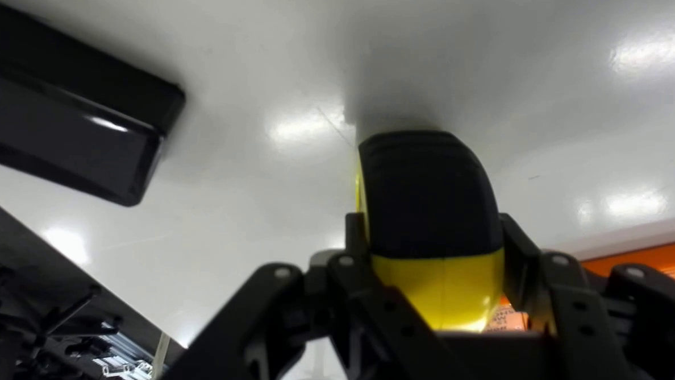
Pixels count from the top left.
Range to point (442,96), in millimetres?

The depth is 163 millimetres.

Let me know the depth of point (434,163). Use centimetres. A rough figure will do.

I'd say 15 centimetres.

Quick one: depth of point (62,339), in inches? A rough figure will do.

Its depth is about 86 inches.

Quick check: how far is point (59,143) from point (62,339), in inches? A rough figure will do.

Close to 100 inches.

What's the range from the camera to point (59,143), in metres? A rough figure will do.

Somewhere near 0.15 metres.

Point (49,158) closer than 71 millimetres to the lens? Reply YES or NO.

NO

